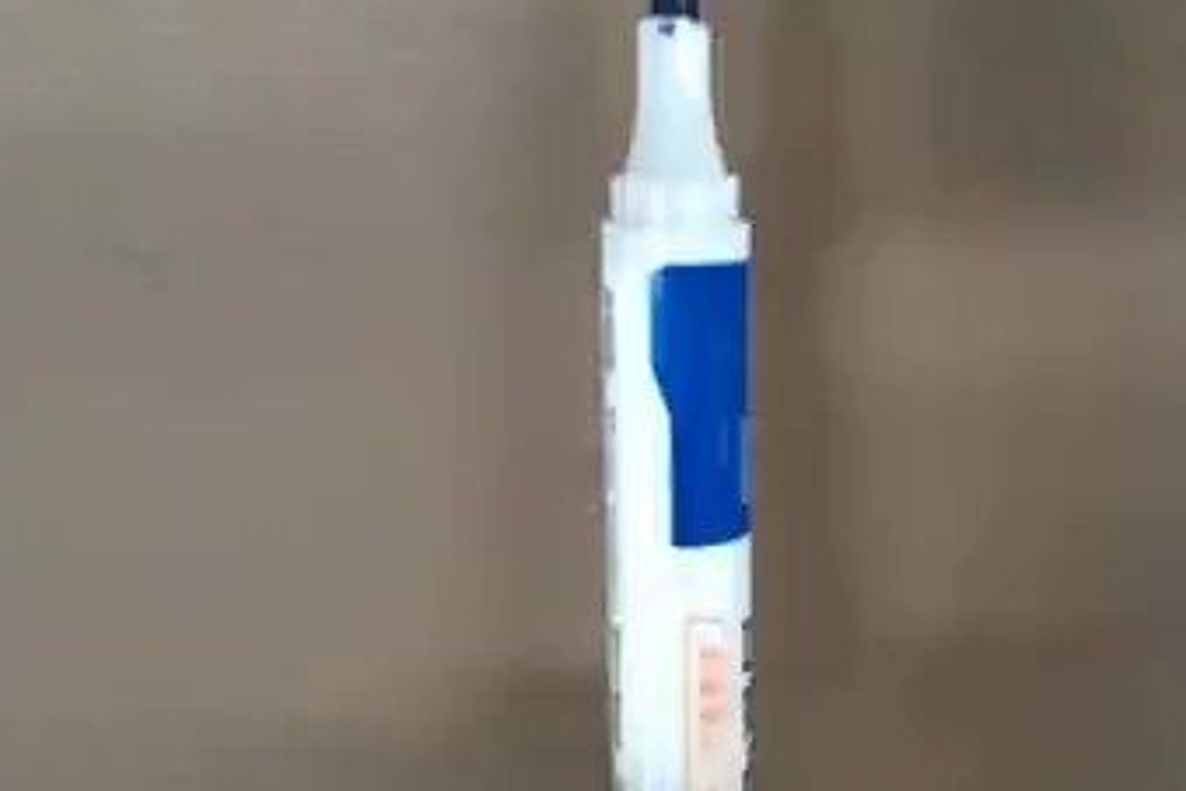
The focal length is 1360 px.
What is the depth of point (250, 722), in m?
0.180
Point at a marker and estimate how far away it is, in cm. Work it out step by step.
Position in the image: (673, 239)
Edge pixels: (608, 580), (745, 578)
Apparent span = sqrt((745 - 608)^2 + (580 - 578)^2) = 137 px
True span: about 1.3 cm
Distance from the camera = focal length * true span / apparent span = 1360 * 1.3 / 137 = 12.9 cm
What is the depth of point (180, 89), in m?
0.156
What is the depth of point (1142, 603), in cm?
17.5
